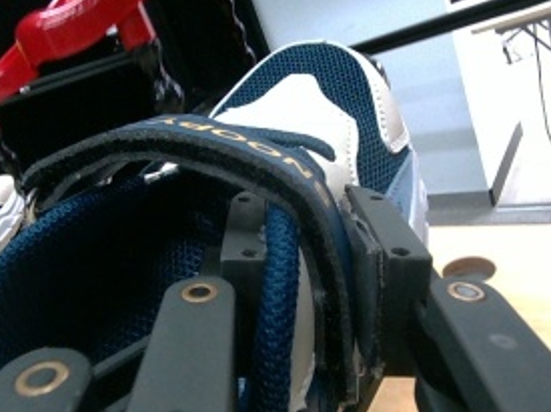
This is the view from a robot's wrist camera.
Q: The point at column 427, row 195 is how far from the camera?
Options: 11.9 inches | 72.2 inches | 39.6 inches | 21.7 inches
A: 72.2 inches
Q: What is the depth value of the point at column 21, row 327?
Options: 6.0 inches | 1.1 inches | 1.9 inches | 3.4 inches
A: 3.4 inches
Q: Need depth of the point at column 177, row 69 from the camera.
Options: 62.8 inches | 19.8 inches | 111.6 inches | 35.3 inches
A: 62.8 inches
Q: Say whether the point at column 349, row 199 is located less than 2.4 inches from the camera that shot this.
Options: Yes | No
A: No
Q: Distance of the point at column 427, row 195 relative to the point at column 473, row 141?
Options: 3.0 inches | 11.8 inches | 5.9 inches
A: 11.8 inches
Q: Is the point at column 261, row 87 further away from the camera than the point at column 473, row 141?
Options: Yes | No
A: No
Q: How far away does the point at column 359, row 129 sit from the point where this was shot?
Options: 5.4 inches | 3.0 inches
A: 5.4 inches
